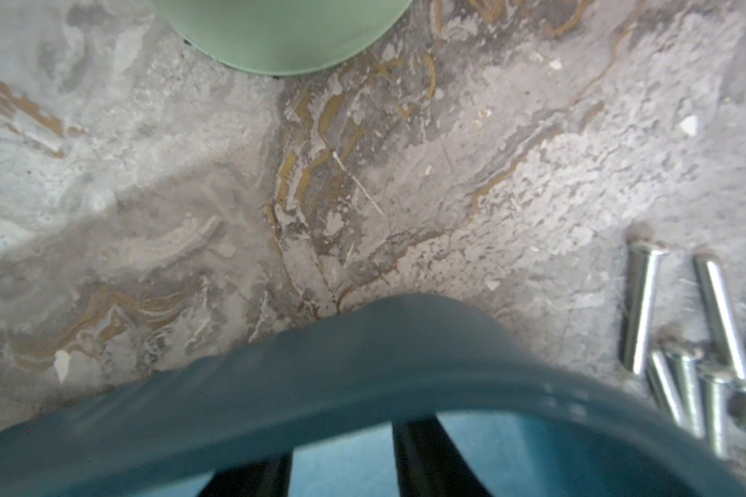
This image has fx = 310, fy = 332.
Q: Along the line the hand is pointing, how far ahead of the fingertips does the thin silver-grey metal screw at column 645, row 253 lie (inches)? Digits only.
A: 0.8
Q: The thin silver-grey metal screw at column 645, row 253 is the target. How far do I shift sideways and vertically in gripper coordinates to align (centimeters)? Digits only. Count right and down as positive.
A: (9.4, -3.5)
